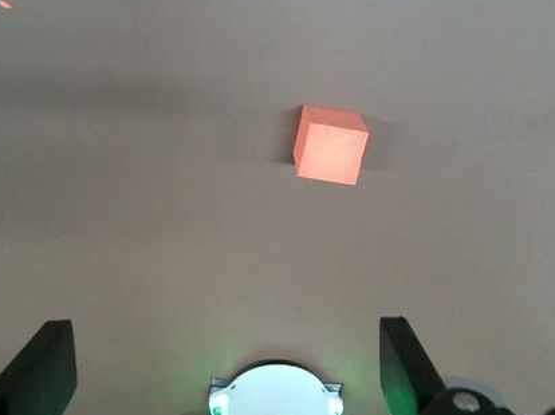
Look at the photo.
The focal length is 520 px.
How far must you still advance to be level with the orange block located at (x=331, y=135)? 36.1cm
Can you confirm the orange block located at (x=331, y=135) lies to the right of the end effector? Yes
